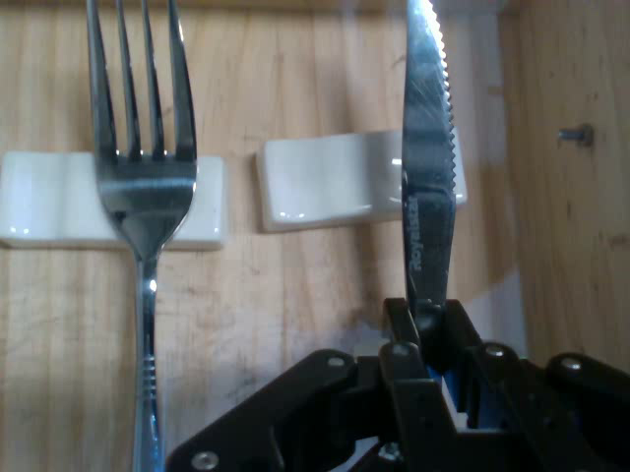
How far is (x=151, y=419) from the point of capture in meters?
0.201

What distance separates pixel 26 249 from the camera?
0.712ft

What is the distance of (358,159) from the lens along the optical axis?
0.219 metres

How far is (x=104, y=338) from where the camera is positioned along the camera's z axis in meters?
0.215

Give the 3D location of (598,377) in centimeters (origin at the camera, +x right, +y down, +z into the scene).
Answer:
(6.2, 3.1, 13.1)

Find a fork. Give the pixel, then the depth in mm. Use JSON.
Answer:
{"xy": [144, 197], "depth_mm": 203}

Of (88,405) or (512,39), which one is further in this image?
(512,39)

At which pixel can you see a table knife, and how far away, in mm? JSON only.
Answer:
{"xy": [430, 197], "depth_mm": 177}

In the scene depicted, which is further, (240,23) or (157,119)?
(240,23)

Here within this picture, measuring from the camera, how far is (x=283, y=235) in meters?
0.229

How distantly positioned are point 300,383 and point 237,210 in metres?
0.113

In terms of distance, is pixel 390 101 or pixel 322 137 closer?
pixel 322 137

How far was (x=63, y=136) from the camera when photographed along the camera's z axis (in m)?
0.226

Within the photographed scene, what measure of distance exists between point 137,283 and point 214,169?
4.8 cm

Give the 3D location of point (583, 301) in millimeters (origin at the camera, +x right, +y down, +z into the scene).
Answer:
(91, 23, 205)

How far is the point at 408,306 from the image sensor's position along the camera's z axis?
0.588 feet

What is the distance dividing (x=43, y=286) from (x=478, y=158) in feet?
0.568

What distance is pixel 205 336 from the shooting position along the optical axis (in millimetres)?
219
